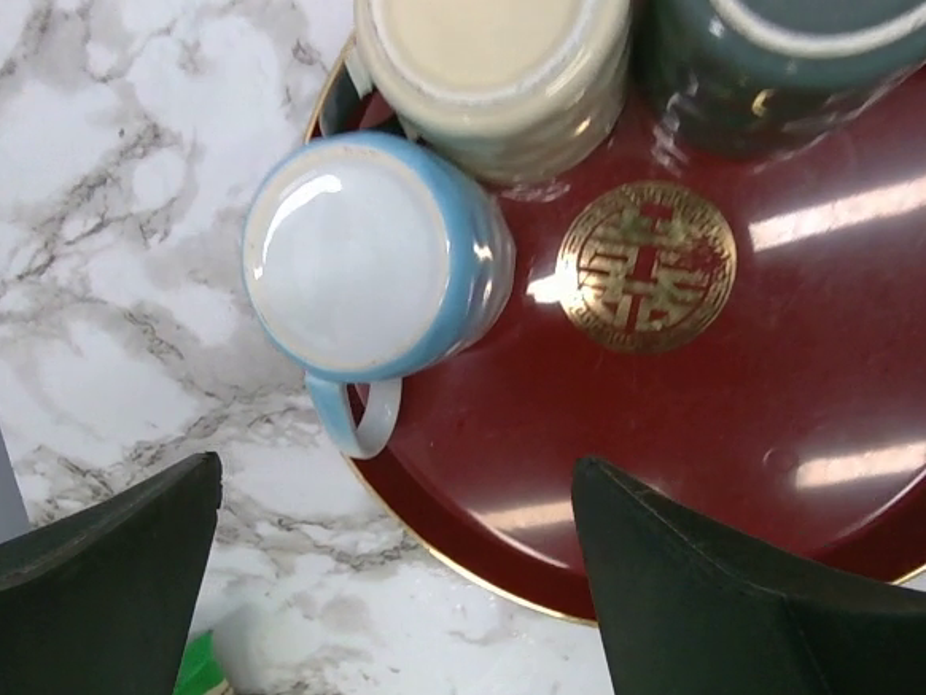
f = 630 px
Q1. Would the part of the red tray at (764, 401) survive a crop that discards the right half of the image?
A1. No

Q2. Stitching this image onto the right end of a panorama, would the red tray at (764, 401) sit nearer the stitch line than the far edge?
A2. No

